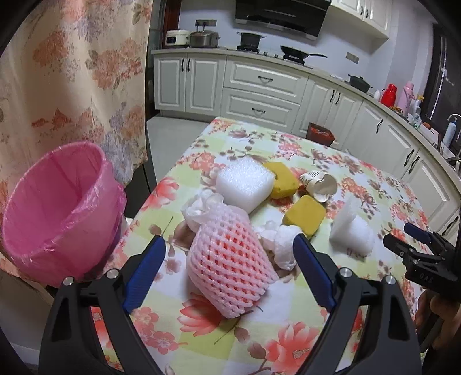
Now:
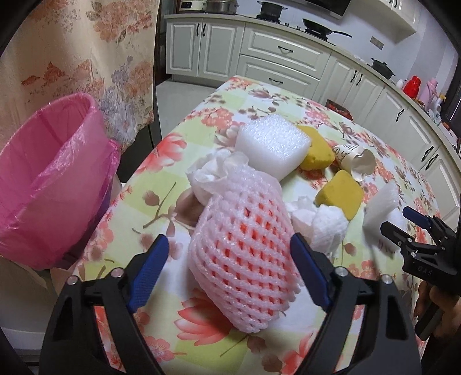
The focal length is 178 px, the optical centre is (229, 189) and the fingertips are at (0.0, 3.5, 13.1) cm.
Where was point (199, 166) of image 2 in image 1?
[189, 204]
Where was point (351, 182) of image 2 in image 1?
[313, 204]
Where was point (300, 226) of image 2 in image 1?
[266, 242]
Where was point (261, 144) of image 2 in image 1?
[233, 185]
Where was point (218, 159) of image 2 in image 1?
[202, 199]
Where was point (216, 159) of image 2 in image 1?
[201, 198]
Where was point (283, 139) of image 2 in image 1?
[251, 178]
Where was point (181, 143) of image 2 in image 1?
[174, 185]
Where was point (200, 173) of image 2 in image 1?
[191, 209]
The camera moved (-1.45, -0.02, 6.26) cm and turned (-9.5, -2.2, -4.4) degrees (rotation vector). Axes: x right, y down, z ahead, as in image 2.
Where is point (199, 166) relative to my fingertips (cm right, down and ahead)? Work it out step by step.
Match in image 1: (189, 204)
Lens distortion: small
Without the rotation = (189, 204) rotated by (9.5, 2.2, 4.4) degrees = (196, 172)
Disparity in y = 172 - 166 = 6 px, too small to triangulate
Depth by eye ~ 14.9 cm
Right of the camera = (x - centre x) * depth / focal length = (199 - 229) * 14.9 / 178 = -2.5 cm
Down from the camera = (y - centre y) * depth / focal length = (166 - 189) * 14.9 / 178 = -1.9 cm
Offset = (right, down, depth) - fingertips = (-2.5, -1.9, 14.9) - (0.0, 3.5, 13.1) = (-2.5, -5.4, 1.8) cm
Would closing now pinch that exact spot? no
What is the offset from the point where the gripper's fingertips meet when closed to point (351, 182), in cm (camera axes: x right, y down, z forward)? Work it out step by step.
Match in image 1: (313, 204)
Lens distortion: too large to triangulate
Depth by eye ~ 18.4 cm
Right of the camera ~ 15.1 cm
Down from the camera ~ -0.9 cm
Offset = (right, down, depth) - fingertips = (15.1, -0.9, 18.4) - (0.0, 3.5, 13.1) = (15.1, -4.4, 5.3) cm
Would closing now pinch that exact spot? no
